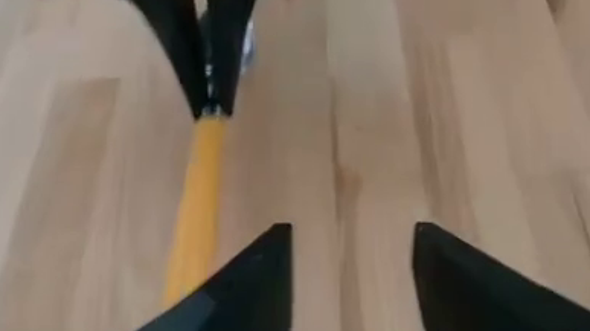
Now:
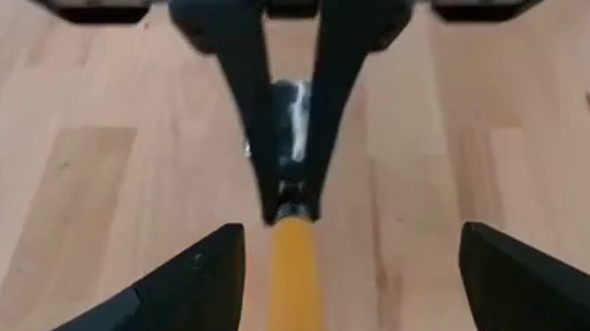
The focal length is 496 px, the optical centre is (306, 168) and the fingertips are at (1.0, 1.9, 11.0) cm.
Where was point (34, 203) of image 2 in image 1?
[37, 153]
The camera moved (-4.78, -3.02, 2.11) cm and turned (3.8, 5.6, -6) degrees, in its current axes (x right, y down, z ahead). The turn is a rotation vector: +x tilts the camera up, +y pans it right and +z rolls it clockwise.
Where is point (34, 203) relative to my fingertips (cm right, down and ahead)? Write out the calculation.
Match in image 1: (37, 153)
Lens distortion: small
Corrected for the turn = (37, 153) rotated by (-3.8, -5.6, 6) degrees = (-27, 154)
Shift in x = -27 − 34 = -61 px
Pixels from centre = -27 − 306 = -333 px
Depth = (focal length × move right − pixels from centre × move ahead) ÷ shift = (496 × (-4.78) − (-333) × 2.11) ÷ (-61) = (-2370.88 − (-702.63)) ÷ (-61) = -1668.25 ÷ (-61) = 27.3 cm
Right of the camera ≈ -15.1 cm
Down from the camera ≈ 2.0 cm
Offset = (right, down, depth) − fingertips = (-15.1, 2.0, 27.3) − (1.0, 1.9, 11.0) = (-16.1, 0.1, 16.3) cm
Between the fingers? no
